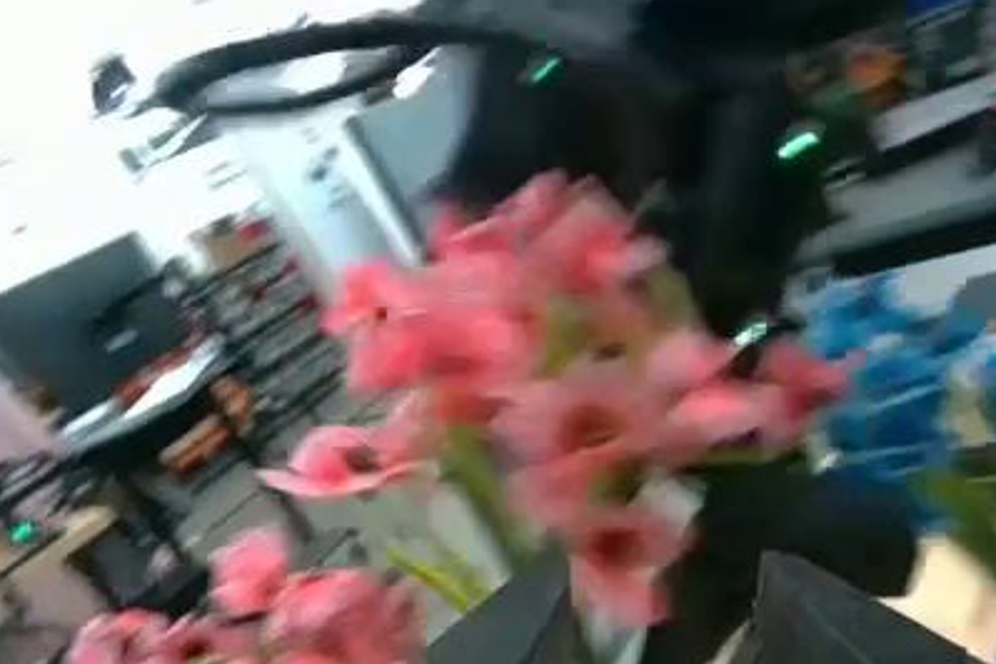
Where does the pink flower located at <245, 562> sit, left or right, with respect to the gripper?
A: left B: right
A
The pink flower located at <245, 562> — how far ahead of the fingertips along the approach axis?
A: 13 cm B: 20 cm
A
